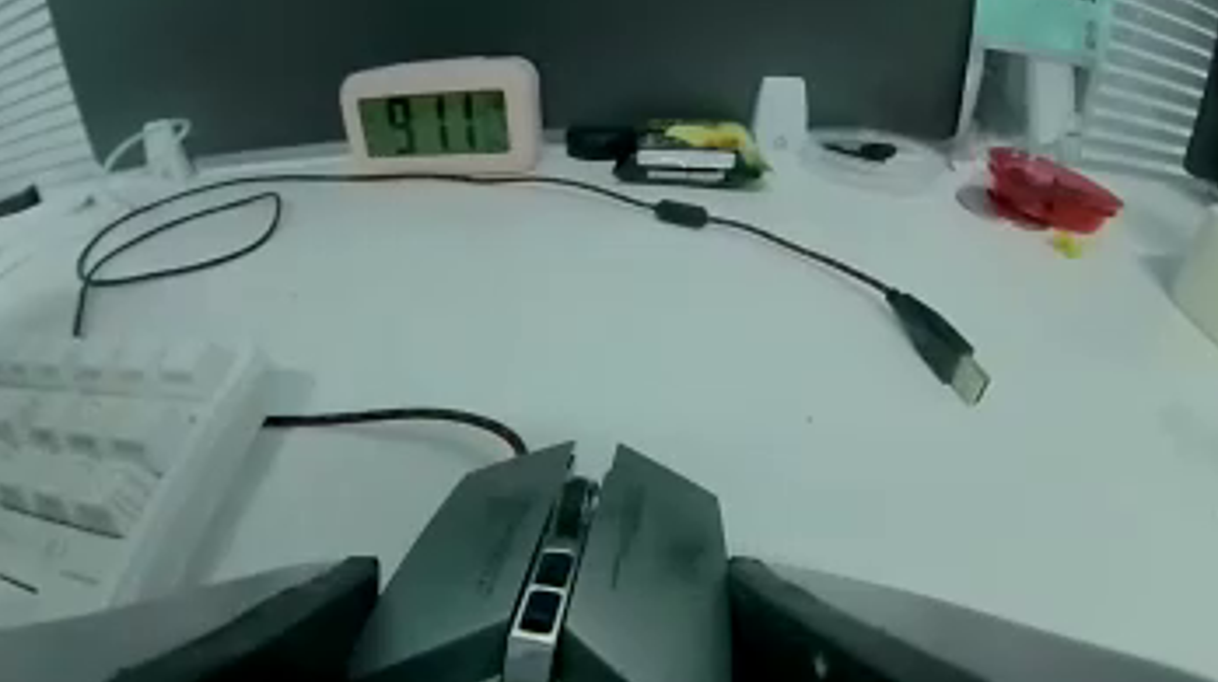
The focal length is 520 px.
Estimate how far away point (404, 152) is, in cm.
36.1
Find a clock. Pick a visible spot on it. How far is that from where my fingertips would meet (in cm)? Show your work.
Where the fingertips would meet: at (505, 556), depth ≈ 10.7 cm
Clock: at (470, 120), depth ≈ 34.4 cm
Ahead = object depth - fingertip depth = 34.4 - 10.7 = 23.7 cm
Right of the fingertips ≈ -3.8 cm
Down from the fingertips ≈ -18.1 cm
Distance = √(ahead² + right² + down²) = √(23.7² + (-3.8)² + (-18.1)²) = 30.1 cm
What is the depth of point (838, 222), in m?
0.276
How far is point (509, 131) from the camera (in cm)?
34.4
